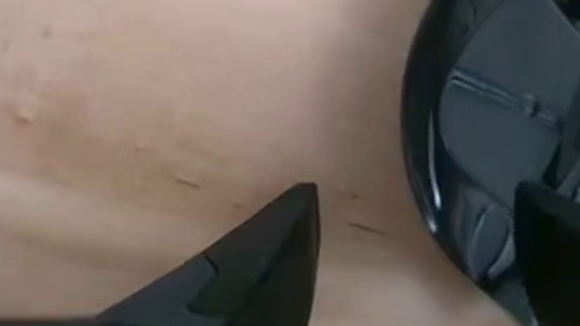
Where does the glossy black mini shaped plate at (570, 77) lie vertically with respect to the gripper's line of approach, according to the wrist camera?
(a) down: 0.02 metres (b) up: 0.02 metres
(b)
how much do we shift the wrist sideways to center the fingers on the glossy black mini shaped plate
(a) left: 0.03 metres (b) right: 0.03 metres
(b)
